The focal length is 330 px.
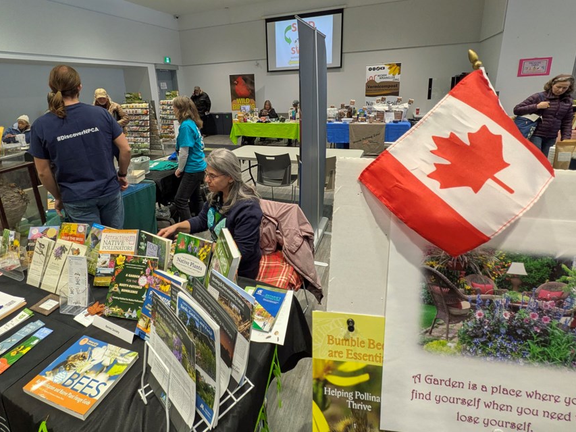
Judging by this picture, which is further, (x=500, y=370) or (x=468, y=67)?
(x=468, y=67)

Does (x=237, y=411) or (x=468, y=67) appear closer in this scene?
(x=237, y=411)

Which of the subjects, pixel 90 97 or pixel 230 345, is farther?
pixel 90 97

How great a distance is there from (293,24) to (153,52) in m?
4.19

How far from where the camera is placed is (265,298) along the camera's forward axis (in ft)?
4.20

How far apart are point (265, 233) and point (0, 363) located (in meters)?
1.17

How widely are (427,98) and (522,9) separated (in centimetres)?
287

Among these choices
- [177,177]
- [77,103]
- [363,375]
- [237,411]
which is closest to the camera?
[363,375]

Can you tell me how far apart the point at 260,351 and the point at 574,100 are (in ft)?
24.5

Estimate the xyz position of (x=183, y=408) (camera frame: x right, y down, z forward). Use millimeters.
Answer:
(-253, 467, 817)

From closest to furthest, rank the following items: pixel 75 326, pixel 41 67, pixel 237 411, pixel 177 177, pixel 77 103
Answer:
pixel 237 411 → pixel 75 326 → pixel 77 103 → pixel 177 177 → pixel 41 67

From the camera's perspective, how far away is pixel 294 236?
1886 millimetres

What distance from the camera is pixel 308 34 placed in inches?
100

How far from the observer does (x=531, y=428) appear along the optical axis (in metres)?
0.65

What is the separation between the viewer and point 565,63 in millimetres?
5696

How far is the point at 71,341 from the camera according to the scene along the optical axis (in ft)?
3.74

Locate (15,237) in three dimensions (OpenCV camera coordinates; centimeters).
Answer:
(-125, 10, 158)

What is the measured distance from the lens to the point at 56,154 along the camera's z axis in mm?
1980

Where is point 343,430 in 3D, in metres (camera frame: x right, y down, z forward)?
(0.13, 0.51, 0.78)

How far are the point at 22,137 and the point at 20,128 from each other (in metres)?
0.62

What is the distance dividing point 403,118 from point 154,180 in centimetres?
451

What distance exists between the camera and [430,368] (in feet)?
2.25

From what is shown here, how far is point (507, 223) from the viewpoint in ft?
1.86
